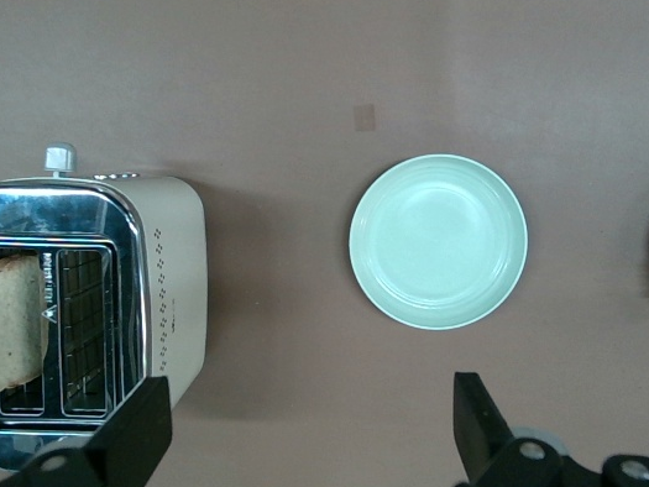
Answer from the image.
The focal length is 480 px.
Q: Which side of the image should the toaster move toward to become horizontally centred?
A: Right.
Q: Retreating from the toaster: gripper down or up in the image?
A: Down.
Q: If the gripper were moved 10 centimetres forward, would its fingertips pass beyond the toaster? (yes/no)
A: No.
